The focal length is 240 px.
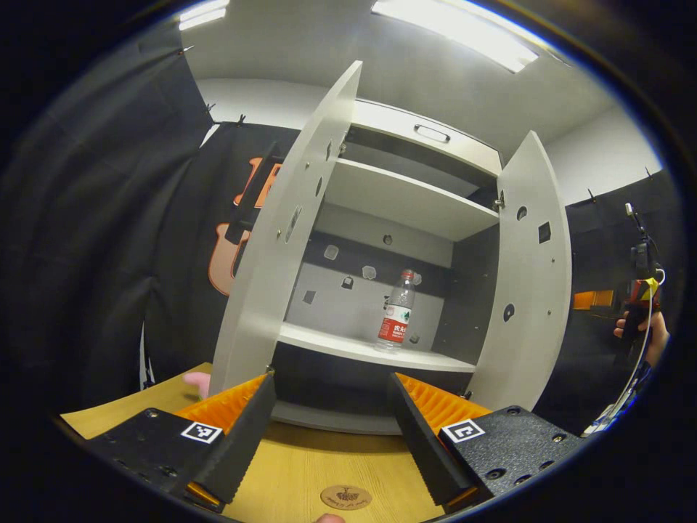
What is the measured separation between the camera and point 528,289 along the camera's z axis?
0.37m

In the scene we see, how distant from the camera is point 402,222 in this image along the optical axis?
2.470ft

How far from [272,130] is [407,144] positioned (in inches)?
29.60

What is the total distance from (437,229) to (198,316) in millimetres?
969

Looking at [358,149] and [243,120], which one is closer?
[358,149]

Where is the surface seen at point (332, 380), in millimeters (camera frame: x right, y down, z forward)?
(-44, 433, 651)

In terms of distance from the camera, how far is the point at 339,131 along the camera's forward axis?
1.342 feet

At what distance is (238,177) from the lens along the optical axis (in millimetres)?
873

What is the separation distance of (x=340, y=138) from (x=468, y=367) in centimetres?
65.6

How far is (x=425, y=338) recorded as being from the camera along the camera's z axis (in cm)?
71.5

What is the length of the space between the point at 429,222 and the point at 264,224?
61.1 cm

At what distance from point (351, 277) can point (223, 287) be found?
502 millimetres

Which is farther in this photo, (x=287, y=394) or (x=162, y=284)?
(x=162, y=284)

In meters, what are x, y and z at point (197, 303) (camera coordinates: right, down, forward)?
(-0.597, 0.192, 0.771)

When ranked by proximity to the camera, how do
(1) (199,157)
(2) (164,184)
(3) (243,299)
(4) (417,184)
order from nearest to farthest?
(3) (243,299) < (4) (417,184) < (2) (164,184) < (1) (199,157)

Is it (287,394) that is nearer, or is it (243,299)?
(243,299)

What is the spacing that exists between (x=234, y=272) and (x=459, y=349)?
0.82 meters

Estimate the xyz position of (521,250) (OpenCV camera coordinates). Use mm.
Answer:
(396, -30, 422)

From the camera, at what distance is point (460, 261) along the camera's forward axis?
708 mm

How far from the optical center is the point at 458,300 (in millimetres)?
655

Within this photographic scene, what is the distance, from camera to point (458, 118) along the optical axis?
136.0 centimetres

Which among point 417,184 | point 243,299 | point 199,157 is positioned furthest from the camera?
point 199,157

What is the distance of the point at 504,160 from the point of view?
587 mm
